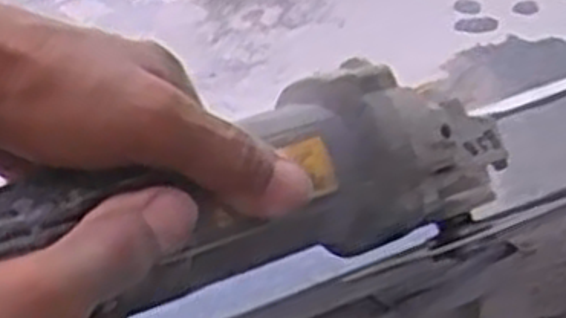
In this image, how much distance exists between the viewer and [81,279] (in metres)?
0.346

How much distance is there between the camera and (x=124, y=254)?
1.187ft

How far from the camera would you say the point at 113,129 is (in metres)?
0.378

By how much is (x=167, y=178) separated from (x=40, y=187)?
4.3cm

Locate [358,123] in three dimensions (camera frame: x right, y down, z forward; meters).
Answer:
(0.029, -0.014, 0.446)

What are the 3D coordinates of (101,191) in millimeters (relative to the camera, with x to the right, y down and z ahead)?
(-62, 11, 387)

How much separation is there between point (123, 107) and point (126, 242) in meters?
0.045

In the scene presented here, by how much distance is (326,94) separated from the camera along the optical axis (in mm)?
450

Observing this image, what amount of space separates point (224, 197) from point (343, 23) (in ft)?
1.169

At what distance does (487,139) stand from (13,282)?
0.224 meters

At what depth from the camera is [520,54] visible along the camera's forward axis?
0.704 m

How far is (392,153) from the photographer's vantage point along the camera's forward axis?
44.4cm

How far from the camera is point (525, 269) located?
0.926 metres

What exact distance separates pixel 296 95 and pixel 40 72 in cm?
11.8

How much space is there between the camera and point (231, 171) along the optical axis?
396 mm

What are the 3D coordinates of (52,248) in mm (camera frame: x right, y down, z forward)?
(-72, 28, 357)

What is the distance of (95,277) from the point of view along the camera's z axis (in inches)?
13.77
